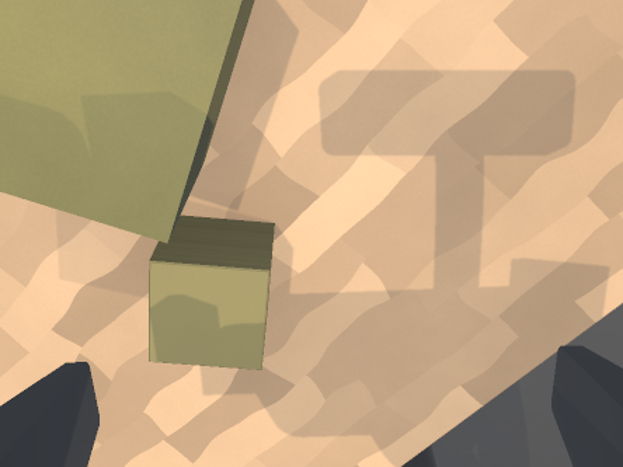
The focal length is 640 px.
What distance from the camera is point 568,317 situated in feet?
0.801

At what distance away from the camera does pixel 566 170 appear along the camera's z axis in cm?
22.0

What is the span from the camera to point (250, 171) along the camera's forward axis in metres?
0.218

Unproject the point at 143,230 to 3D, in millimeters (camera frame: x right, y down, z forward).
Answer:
(-41, -1, 158)

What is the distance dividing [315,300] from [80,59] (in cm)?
12.9

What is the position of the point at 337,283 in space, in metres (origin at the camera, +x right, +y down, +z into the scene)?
(0.009, 0.018, 0.237)

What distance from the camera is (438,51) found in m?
0.202

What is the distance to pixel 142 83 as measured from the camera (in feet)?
0.469

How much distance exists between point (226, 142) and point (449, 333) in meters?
0.111

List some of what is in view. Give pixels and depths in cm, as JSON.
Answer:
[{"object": "cube", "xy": [75, 61], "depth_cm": 14.1}, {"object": "block", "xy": [211, 293], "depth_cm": 19.6}]

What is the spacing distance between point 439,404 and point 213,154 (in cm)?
13.4

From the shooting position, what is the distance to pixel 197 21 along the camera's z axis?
137 mm

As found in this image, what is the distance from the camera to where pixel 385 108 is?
0.210 meters

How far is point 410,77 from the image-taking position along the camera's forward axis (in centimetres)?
20.6
